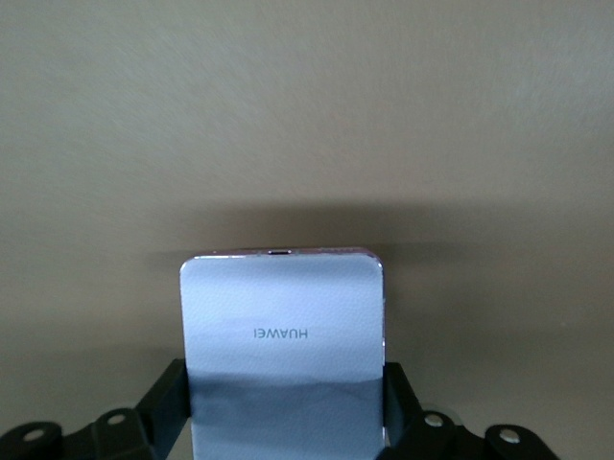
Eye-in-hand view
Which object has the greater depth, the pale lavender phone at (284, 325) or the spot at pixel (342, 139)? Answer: the spot at pixel (342, 139)
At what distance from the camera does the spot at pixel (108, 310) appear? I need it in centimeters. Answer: 17.3 cm
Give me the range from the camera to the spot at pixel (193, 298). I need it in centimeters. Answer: 13.7 cm
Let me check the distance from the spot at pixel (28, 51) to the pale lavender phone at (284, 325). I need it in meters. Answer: 0.149 m
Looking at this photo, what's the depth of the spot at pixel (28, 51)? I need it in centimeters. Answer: 14.7 cm
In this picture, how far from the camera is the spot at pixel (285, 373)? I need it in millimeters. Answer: 139 mm
